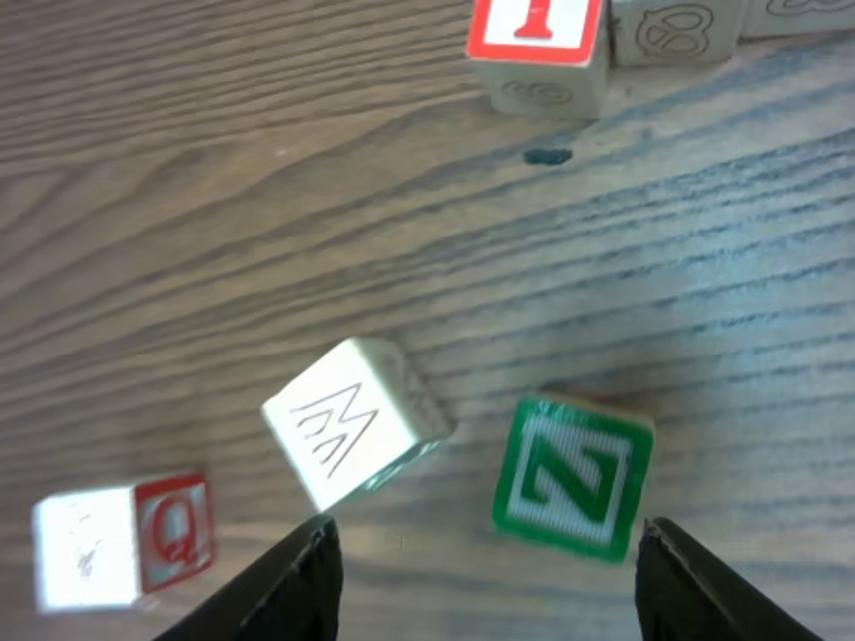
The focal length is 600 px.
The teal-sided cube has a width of 29 millimetres.
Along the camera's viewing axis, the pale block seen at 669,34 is 143 millimetres out.
